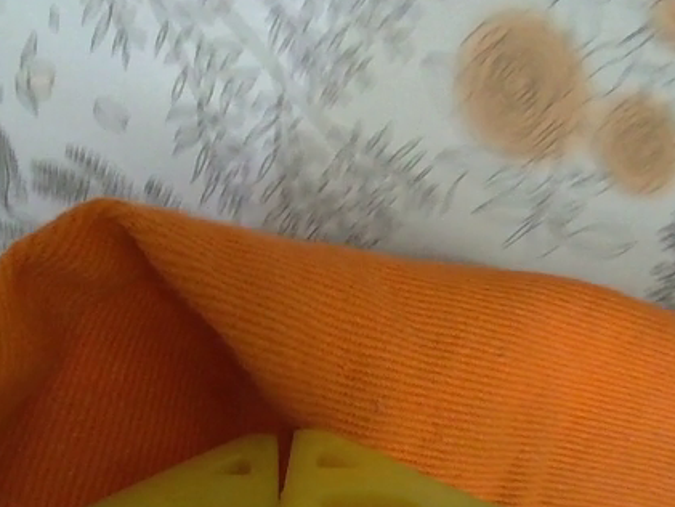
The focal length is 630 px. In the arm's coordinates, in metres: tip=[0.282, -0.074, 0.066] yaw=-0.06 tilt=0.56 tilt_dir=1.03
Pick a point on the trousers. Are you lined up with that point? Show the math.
Trousers: pixel (472, 345)
Spot straight below the gripper: (217, 392)
Error right in the picture ≈ 0.039 m
Error up in the picture ≈ 0.013 m
Picture right, in the arm's axes = (cos(yaw), sin(yaw)) = (cos(-0.06), sin(-0.06)) = (0.998, -0.060)
Picture up, in the arm's axes = (-sin(yaw), cos(yaw)) = (0.060, 0.998)
Move = error right × picture right + error up × picture up = 0.039 × (0.998, -0.060) + 0.013 × (0.060, 0.998) = (0.040, 0.011) m
New position = tip + move = (0.282, -0.074) + (0.040, 0.011) = (0.322, -0.063) m
Distance to move = √(0.040² + 0.011²) = 0.041 m
Lined up (within 0.02 m)? 0.041 ≥ 0.02, so no
